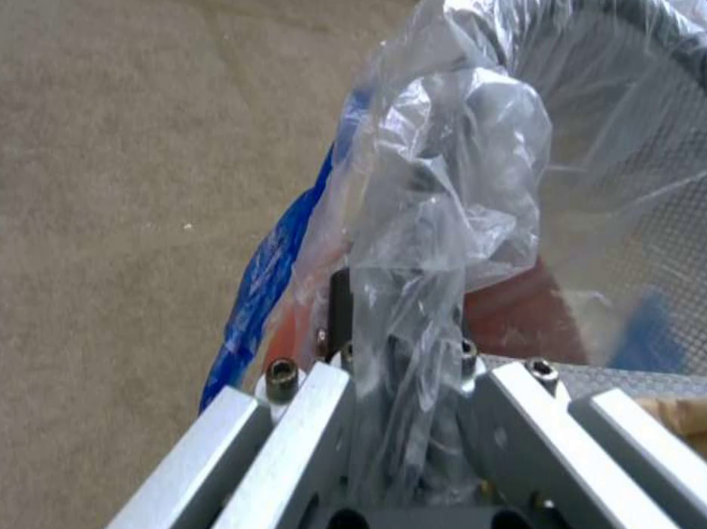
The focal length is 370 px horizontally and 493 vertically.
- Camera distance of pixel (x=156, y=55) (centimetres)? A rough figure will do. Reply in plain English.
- It's about 77 cm away.
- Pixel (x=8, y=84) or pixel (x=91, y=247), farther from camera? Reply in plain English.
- I'd go with pixel (x=8, y=84).
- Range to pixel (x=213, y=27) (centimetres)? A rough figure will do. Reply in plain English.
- Around 92 cm.
